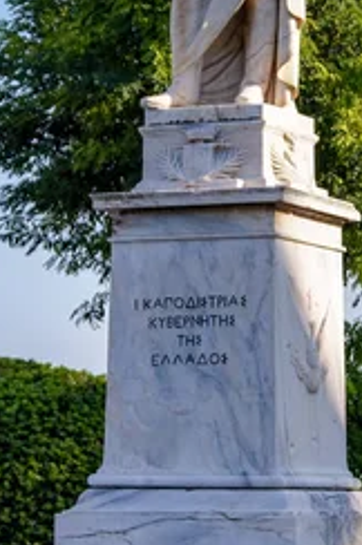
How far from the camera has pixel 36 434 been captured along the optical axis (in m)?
15.3

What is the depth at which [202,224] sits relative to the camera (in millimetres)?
10392

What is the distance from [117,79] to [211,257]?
37.5 feet

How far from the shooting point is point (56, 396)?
15.7 m

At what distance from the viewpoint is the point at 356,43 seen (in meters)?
22.1

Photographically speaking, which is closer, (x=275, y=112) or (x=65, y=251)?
(x=275, y=112)

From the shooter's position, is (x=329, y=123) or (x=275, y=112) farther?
(x=329, y=123)

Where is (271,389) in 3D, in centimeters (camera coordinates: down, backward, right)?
(63, -1011, 49)

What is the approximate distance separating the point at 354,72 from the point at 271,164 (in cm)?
1103

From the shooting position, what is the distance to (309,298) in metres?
10.6

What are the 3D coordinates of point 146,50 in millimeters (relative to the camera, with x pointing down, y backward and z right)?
(-2531, -21177, -394)

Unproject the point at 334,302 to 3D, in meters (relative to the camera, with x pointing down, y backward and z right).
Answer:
(0.18, -10.92, 0.89)

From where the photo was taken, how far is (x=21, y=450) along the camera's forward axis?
15136 millimetres

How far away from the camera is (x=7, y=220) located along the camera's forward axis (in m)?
24.5

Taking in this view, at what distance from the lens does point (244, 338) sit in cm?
1023

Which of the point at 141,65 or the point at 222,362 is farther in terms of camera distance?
the point at 141,65

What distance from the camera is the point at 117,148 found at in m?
21.7

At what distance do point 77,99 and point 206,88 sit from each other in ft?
35.9

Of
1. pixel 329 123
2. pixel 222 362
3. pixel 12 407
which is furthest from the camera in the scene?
pixel 329 123

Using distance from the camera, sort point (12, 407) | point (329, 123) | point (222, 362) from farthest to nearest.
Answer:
point (329, 123)
point (12, 407)
point (222, 362)

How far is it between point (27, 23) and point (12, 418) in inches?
390

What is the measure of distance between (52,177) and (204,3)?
12260mm

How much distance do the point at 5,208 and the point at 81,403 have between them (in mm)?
9115
